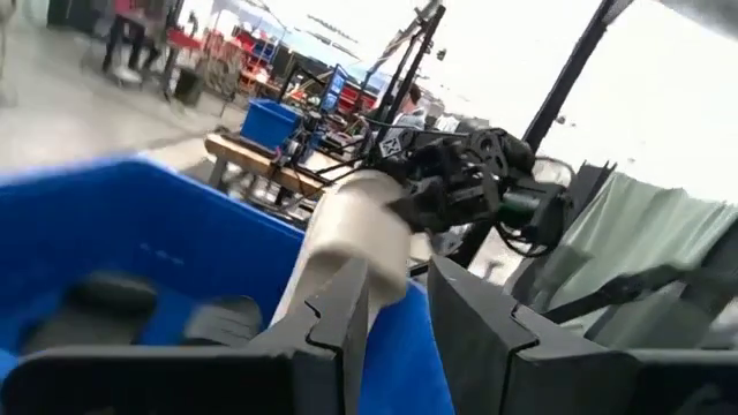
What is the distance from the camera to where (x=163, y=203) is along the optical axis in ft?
2.05

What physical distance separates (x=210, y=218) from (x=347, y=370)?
620 millimetres

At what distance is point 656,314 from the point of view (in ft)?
6.24

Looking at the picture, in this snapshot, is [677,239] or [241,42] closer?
[677,239]

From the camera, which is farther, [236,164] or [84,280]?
[236,164]

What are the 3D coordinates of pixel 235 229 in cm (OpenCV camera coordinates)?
(-22.9, 3.2, 63.1)

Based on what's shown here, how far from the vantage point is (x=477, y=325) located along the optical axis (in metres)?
0.07

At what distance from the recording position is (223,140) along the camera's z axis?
1860 millimetres

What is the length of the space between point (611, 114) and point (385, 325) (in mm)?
3935

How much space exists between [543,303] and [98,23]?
18.566ft

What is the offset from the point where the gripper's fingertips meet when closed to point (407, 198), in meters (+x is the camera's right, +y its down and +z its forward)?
(0.033, -0.033, 0.331)

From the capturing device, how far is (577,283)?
104.61 inches

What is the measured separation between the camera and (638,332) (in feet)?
6.34

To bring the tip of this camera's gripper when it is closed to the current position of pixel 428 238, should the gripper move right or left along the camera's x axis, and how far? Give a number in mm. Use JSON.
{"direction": "right", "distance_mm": 57}

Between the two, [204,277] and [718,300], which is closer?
[204,277]

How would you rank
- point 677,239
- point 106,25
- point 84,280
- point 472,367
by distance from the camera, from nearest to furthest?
1. point 472,367
2. point 84,280
3. point 677,239
4. point 106,25

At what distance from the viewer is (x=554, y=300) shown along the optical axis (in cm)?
267.5

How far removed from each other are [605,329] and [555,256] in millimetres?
735

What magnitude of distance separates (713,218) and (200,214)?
2735mm

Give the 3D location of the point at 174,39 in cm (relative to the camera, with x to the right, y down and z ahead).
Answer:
(-258.6, -225.5, 486.9)

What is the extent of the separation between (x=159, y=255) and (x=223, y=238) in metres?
0.12

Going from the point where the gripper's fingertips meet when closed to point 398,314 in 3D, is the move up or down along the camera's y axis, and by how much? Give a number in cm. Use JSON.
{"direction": "down", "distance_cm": 16.5}

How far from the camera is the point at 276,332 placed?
0.06 m

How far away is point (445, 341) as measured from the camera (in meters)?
0.09

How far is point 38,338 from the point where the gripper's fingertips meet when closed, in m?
0.42

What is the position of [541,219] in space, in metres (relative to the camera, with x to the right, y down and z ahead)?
(0.201, 0.010, 0.441)

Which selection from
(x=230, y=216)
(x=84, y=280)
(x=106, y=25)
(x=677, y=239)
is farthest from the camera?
(x=106, y=25)
